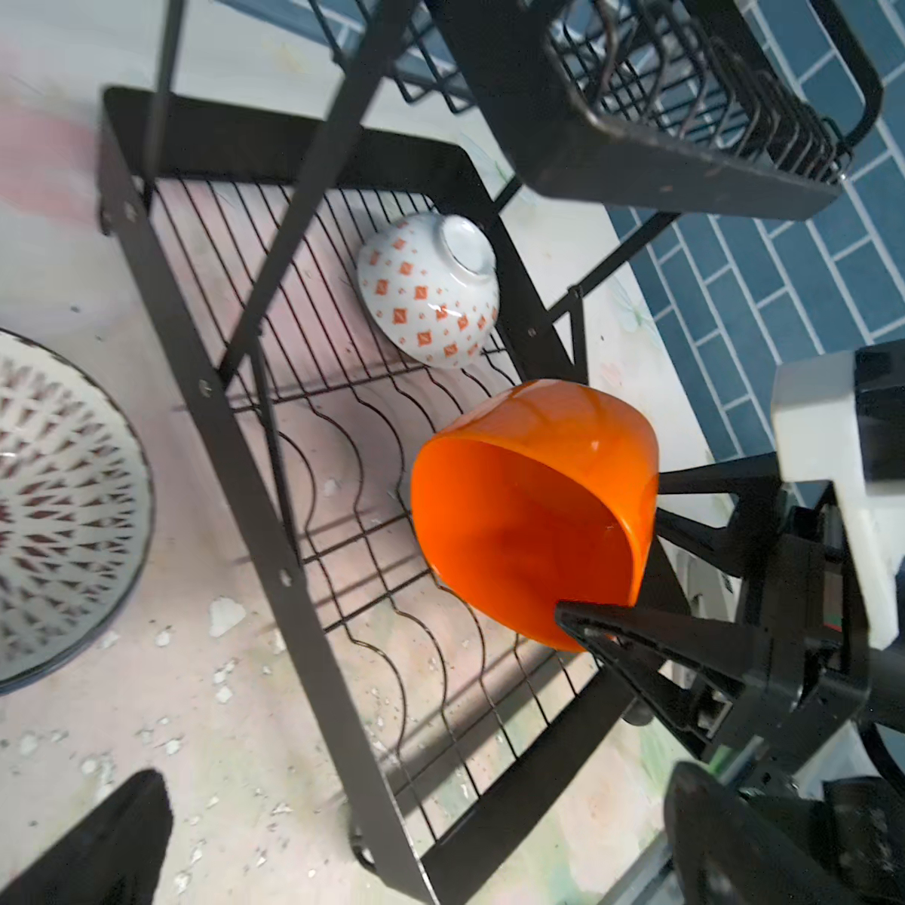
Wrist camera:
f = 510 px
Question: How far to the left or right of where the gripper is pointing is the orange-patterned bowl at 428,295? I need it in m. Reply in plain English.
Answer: Lining my fingers up with the orange-patterned bowl at 428,295 takes a sideways move of 0.016m right.

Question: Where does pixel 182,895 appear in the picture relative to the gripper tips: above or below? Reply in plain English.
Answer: In the picture, pixel 182,895 is below the gripper tips.

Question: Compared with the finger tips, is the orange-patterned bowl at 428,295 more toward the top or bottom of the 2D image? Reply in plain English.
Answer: The orange-patterned bowl at 428,295 is nearer the top of the 2D image than the finger tips.

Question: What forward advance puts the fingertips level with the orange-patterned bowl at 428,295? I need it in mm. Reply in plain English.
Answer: The orange-patterned bowl at 428,295 lies ahead of the gripper tips, along the gripper axis, by 311mm.

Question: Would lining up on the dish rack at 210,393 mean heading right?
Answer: no

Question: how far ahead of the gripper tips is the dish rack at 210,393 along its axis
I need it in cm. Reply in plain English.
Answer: The gripper's remaining advance to be level with the dish rack at 210,393 is 18.3cm.

